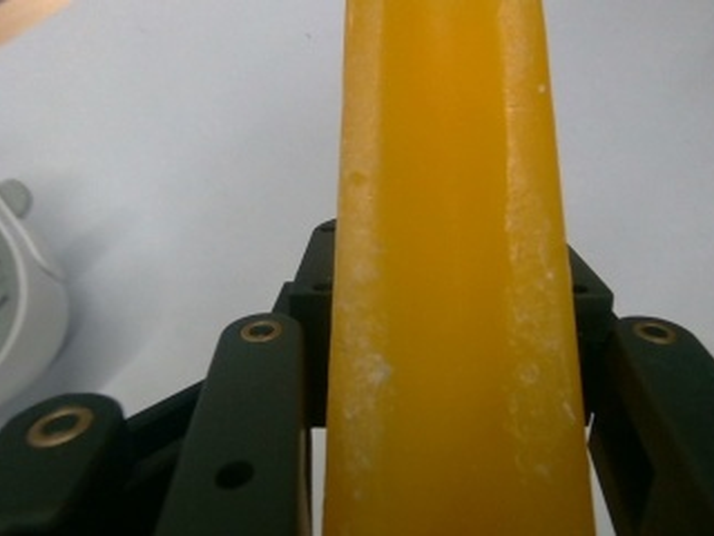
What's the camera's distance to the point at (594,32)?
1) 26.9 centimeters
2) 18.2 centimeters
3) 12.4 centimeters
1
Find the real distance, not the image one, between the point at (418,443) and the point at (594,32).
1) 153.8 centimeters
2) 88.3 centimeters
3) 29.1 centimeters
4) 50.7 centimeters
3
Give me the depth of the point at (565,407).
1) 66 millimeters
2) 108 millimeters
1
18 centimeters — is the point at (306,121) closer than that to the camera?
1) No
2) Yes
1
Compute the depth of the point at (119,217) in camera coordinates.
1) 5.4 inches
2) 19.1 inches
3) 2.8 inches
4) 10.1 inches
4
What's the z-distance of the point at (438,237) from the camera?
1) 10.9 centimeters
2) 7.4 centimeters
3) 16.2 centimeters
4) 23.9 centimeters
2
